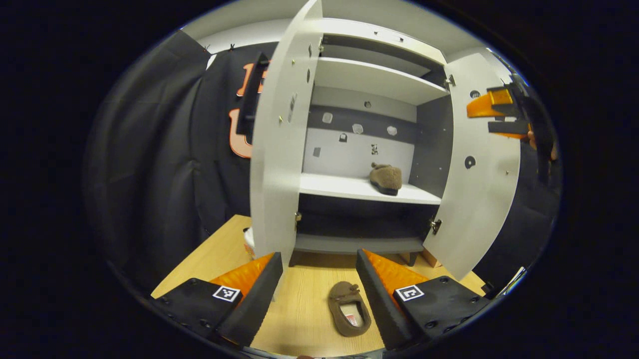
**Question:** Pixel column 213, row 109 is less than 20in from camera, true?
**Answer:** no

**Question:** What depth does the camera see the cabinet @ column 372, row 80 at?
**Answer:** ~16.9in

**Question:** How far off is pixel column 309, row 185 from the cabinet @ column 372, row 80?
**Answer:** ~18.3in

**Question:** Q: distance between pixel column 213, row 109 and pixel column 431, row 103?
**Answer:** ~43.6in

